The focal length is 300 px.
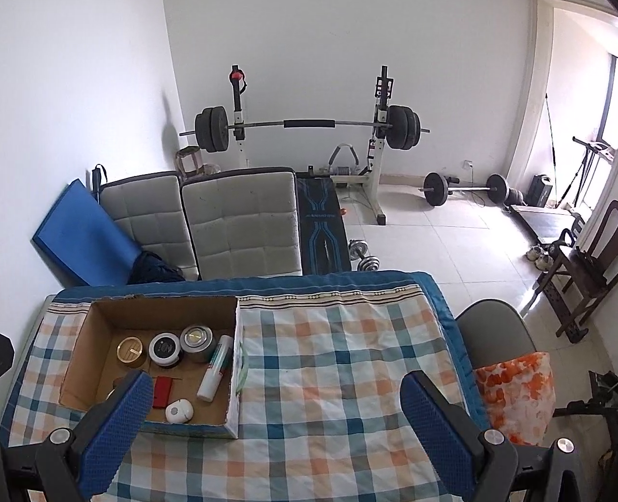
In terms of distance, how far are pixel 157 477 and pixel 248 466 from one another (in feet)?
0.55

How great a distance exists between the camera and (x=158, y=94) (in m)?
1.55

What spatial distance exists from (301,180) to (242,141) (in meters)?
0.51

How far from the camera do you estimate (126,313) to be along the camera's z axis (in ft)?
1.78

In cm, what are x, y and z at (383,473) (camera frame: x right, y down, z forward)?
(13.8, 36.2, 38.4)

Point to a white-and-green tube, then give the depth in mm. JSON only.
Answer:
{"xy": [215, 368], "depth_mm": 499}

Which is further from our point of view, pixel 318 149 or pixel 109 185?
pixel 318 149

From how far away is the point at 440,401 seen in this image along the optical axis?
8.6cm

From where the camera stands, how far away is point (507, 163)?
2.44 meters

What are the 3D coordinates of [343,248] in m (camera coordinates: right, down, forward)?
(0.200, -0.014, 1.718)

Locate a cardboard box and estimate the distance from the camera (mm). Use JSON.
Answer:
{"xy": [77, 346], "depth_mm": 427}

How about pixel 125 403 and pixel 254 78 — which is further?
pixel 254 78

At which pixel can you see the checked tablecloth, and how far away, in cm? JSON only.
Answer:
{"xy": [326, 394], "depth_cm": 50.3}

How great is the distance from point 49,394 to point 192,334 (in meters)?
0.40

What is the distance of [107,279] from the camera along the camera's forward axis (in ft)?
2.93

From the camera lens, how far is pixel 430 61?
1.82 m

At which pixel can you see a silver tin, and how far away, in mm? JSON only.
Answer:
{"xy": [195, 339], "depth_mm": 517}

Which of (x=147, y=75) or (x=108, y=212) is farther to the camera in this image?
(x=147, y=75)

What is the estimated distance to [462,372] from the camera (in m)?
0.51

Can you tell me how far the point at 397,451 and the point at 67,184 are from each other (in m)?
1.24

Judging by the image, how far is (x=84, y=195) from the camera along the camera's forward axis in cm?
82.6

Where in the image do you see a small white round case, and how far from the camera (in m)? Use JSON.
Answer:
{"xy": [179, 411], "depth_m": 0.434}

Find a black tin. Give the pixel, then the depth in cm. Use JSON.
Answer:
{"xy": [164, 348], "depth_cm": 52.8}
